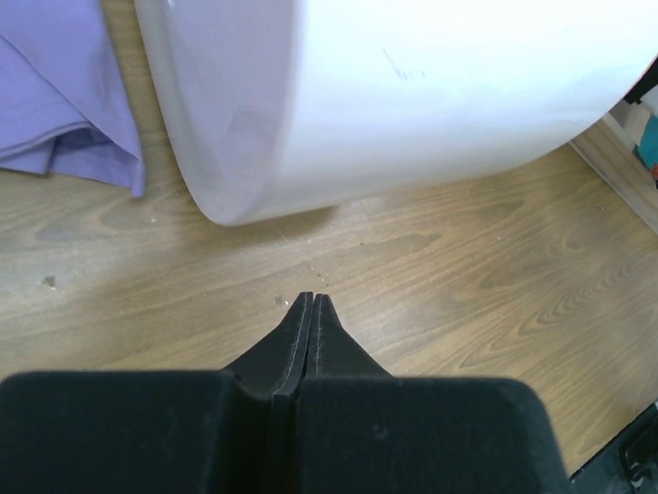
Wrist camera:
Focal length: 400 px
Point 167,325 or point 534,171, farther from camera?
point 534,171
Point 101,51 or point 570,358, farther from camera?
point 570,358
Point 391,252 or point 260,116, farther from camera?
point 391,252
